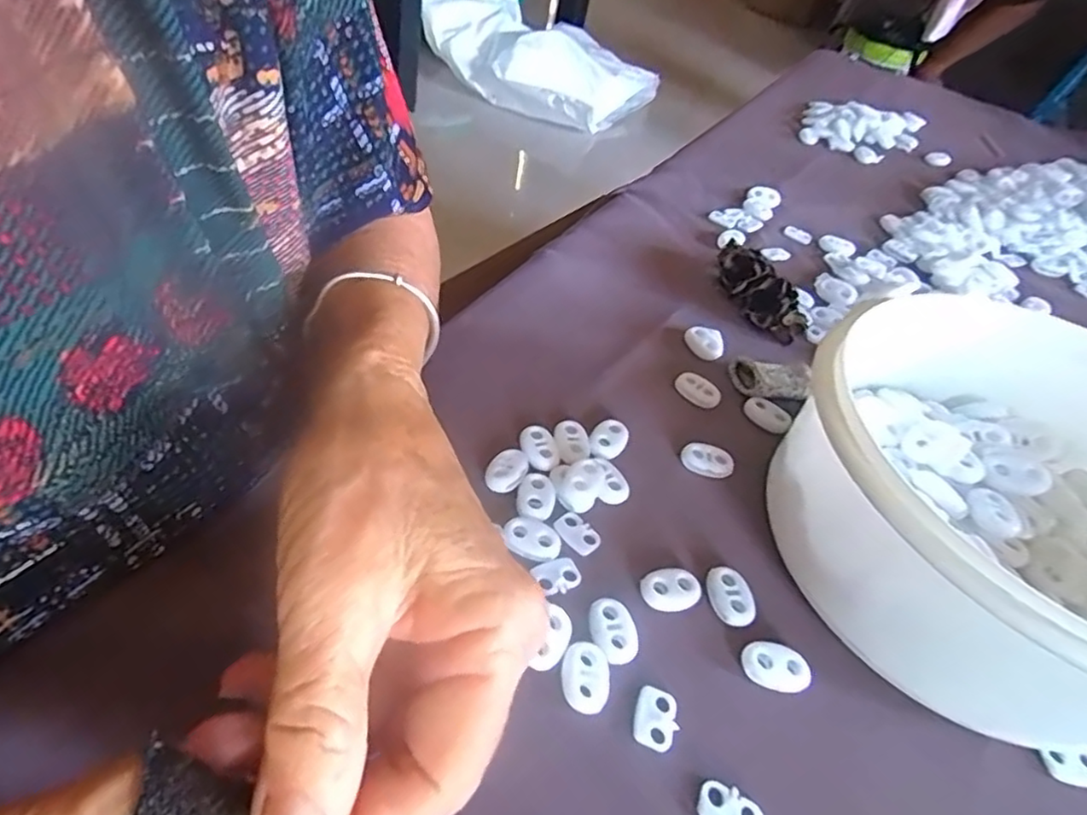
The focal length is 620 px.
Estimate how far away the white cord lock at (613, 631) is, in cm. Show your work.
Edges: (603, 598), (623, 664)
Actual span ≈ 2.4 cm
Span in pixels = √((623 − 603)² + (664 − 598)²) = 69 px
Depth = focal length × actual span / span in pixels = 620 × 2.4 / 69 = 21.6 cm
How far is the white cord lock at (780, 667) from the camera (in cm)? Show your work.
Edges: (739, 655), (811, 679)
Actual span ≈ 2.6 cm
Span in pixels = √((811 − 739)² + (679 − 655)²) = 76 px
Depth = focal length × actual span / span in pixels = 620 × 2.6 / 76 = 21.2 cm
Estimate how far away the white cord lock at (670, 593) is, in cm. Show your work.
Edges: (639, 589), (702, 589)
Actual span ≈ 2.3 cm
Span in pixels = 702 − 639 = 63 px
Depth = focal length × actual span / span in pixels = 620 × 2.3 / 63 = 22.6 cm
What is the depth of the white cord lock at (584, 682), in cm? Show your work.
Edges: (585, 641), (585, 715)
Actual span ≈ 2.4 cm
Span in pixels = 715 − 641 = 74 px
Depth = focal length × actual span / span in pixels = 620 × 2.4 / 74 = 20.1 cm
